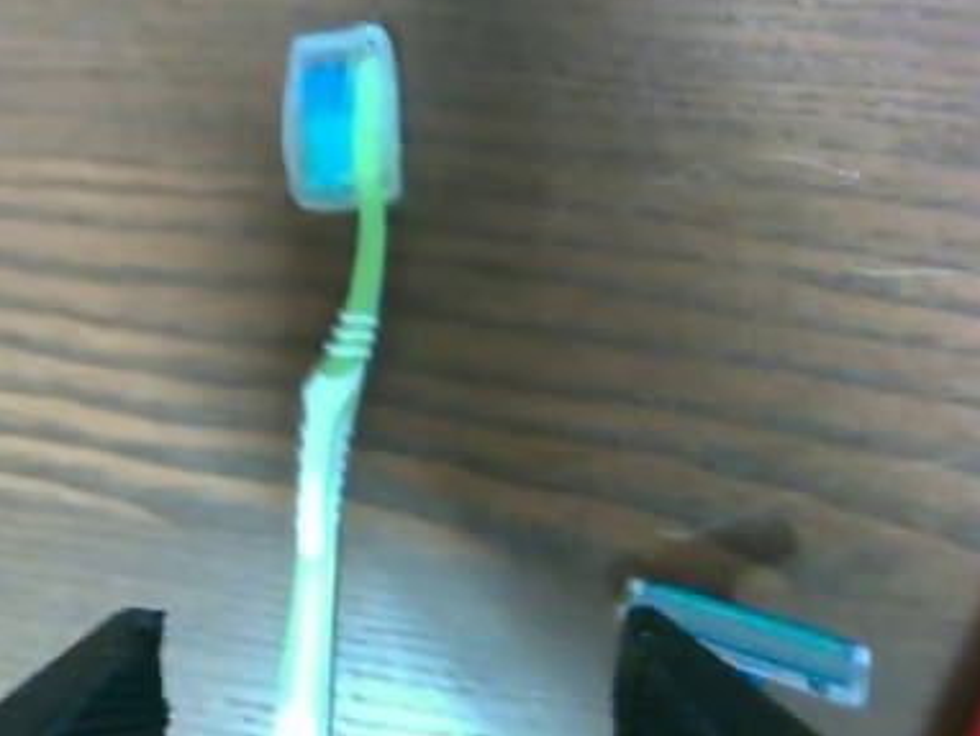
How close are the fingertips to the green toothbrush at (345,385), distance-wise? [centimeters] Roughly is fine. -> 10 cm away.
